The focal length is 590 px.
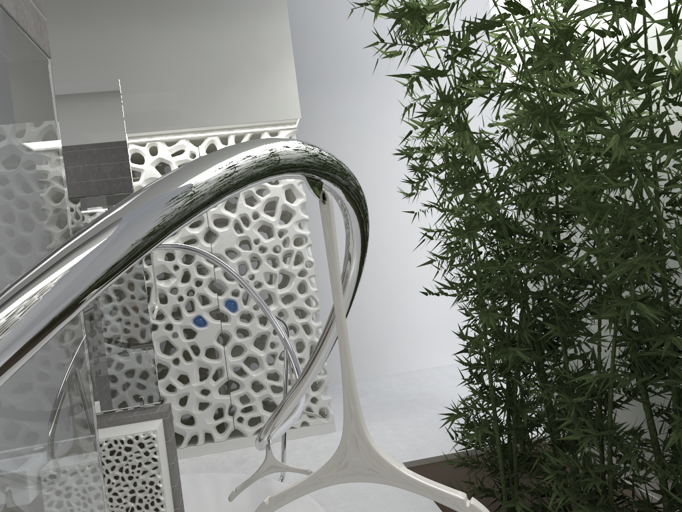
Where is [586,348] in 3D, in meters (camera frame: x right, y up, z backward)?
(1.79, -0.67, -4.31)

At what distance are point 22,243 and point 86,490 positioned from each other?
2.57 ft

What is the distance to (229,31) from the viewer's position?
5521 mm

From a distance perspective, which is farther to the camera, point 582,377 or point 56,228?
point 582,377

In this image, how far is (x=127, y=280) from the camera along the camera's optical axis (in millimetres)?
3565

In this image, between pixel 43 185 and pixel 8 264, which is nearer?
pixel 8 264

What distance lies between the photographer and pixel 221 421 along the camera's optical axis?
583 cm

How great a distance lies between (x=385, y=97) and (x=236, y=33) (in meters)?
3.40

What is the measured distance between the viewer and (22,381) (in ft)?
4.61

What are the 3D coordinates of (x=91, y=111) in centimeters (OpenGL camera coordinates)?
(-150, 87, -355)

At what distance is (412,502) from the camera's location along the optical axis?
412 cm

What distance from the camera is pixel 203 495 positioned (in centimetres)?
434

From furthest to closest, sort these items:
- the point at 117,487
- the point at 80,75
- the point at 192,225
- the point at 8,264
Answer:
the point at 192,225 > the point at 80,75 > the point at 117,487 > the point at 8,264

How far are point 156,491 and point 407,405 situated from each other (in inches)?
155

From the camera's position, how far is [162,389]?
18.9 feet

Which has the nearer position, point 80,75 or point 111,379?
point 111,379

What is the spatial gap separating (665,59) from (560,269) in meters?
1.31

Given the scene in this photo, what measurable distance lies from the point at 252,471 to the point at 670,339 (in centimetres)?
376

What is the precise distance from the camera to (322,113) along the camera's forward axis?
8351 millimetres

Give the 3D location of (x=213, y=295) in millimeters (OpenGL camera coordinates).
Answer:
(-1267, -387, -5868)

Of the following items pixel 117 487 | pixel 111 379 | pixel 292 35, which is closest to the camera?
pixel 117 487

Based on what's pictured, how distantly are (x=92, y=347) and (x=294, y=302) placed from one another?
2.66 m

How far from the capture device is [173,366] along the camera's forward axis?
19.0ft
